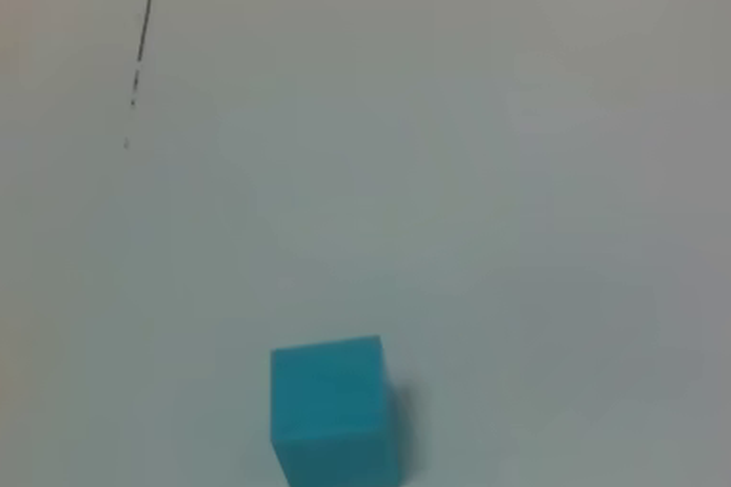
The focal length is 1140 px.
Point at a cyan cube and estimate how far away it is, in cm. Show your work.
Pixel: (332, 419)
Edge pixels: (271, 427), (397, 410)
Apparent size = √((397 - 271)² + (427 - 410)²) = 127 px
Actual size ≈ 4.3 cm
Distance = focal length · actual size / apparent size = 1140 · 4.3 / 127 = 38.6 cm
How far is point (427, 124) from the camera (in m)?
0.534
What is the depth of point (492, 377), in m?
0.436
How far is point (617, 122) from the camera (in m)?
0.510
